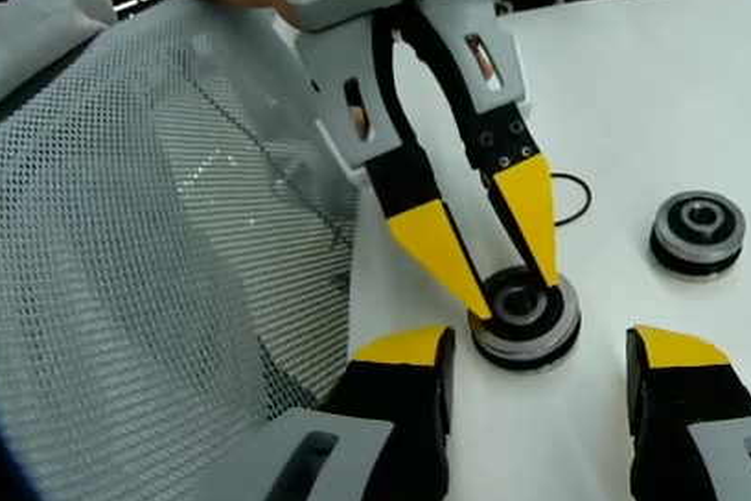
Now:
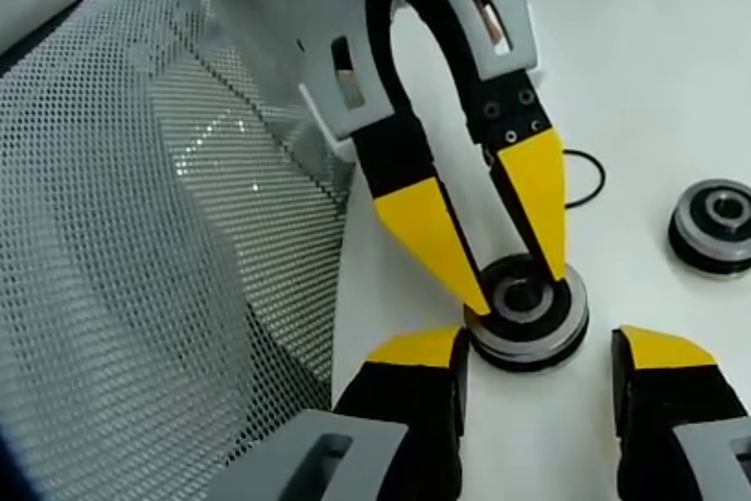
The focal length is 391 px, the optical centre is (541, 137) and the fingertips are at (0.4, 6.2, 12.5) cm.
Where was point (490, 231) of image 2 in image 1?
[490, 246]
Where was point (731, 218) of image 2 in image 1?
[706, 224]
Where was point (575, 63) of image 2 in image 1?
[561, 89]
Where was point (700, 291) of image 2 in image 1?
[682, 293]
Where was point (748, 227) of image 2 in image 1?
[721, 231]
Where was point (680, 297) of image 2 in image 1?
[663, 299]
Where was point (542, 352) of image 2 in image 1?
[537, 350]
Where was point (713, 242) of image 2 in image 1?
[690, 246]
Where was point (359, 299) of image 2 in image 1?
[371, 313]
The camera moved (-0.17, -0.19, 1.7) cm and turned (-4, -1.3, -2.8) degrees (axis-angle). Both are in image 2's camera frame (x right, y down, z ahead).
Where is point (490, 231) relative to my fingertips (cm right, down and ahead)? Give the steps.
In image 1: (490, 246)
Lens distortion: too large to triangulate
Estimated depth: about 17.1 cm
Right of the camera = (x - centre x) * depth / focal length = (490 - 541) * 17.1 / 391 = -2.2 cm
Down from the camera = (y - centre y) * depth / focal length = (231 - 137) * 17.1 / 391 = 4.1 cm
From the fingertips = (right, down, depth) - fingertips = (-2.2, 4.1, 17.1) - (0.4, 6.2, 12.5) = (-2.6, -2.1, 4.6) cm
Would closing now pinch that exact spot? no
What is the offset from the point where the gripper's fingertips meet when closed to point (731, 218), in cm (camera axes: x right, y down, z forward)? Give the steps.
In image 1: (706, 224)
Lens distortion: too large to triangulate
Estimated depth: about 13.8 cm
Right of the camera: about 7.5 cm
Down from the camera: about 3.2 cm
From the fingertips = (right, down, depth) - fingertips = (7.5, 3.2, 13.8) - (0.4, 6.2, 12.5) = (7.1, -3.0, 1.3) cm
Would closing now pinch that exact spot? no
